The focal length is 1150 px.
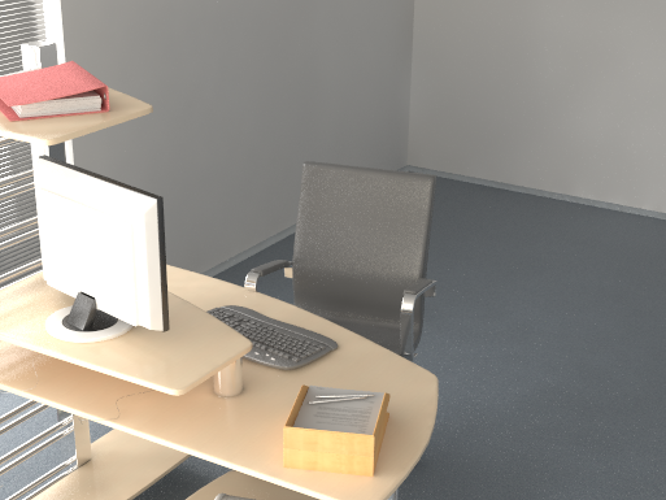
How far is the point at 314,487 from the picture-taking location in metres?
2.75

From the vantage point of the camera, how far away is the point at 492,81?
23.5 feet

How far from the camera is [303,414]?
116 inches

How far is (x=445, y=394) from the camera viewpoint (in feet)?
15.6

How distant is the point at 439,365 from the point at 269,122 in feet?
5.94

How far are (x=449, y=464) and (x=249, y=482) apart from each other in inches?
37.3

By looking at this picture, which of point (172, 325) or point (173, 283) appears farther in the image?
point (173, 283)

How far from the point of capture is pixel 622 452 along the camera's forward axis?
4.33 metres

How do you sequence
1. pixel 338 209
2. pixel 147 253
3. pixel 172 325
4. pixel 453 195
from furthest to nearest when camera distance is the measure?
1. pixel 453 195
2. pixel 338 209
3. pixel 172 325
4. pixel 147 253

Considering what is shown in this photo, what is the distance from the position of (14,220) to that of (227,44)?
149cm

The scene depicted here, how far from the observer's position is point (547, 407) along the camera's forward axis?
183 inches

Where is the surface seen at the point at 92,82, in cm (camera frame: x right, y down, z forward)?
(-64, -44, 310)

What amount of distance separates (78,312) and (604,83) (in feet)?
14.5

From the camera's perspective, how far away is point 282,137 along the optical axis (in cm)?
626

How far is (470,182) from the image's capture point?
292 inches

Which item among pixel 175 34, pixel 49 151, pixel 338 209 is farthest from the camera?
pixel 175 34

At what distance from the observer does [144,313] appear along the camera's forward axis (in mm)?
3064

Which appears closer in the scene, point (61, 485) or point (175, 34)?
point (61, 485)

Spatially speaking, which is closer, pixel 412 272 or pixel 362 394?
pixel 362 394

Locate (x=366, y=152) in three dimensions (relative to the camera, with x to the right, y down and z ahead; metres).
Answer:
(0.21, -0.59, 7.13)

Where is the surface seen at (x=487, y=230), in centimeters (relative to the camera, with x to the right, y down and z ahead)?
(88, -11, 660)

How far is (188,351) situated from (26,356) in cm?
60

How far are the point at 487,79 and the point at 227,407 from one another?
4.50m
